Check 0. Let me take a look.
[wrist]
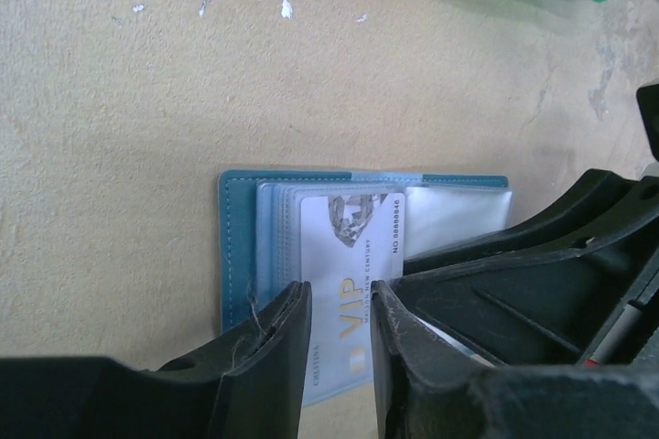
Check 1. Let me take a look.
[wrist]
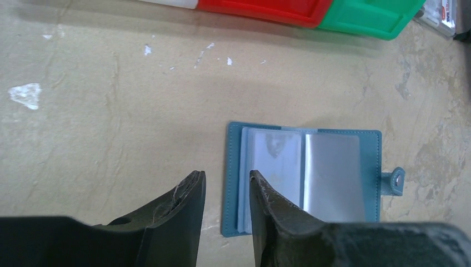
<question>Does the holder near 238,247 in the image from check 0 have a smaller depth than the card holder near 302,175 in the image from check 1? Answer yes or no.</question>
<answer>Yes</answer>
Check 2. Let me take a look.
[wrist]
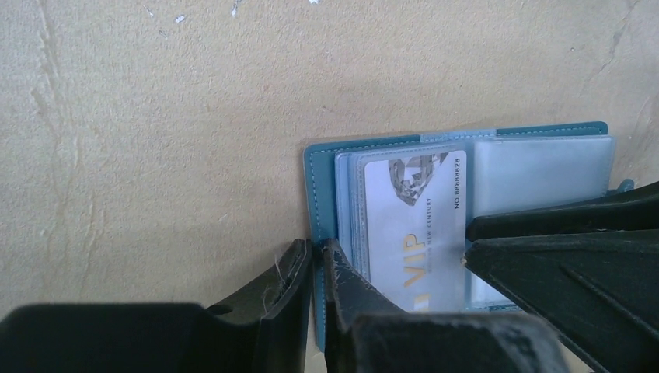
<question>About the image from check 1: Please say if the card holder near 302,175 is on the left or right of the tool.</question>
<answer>Right</answer>
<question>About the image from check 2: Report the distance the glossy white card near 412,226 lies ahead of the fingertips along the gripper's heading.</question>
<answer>1.2 centimetres</answer>
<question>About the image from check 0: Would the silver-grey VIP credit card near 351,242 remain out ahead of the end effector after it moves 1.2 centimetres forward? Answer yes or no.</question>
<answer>Yes</answer>
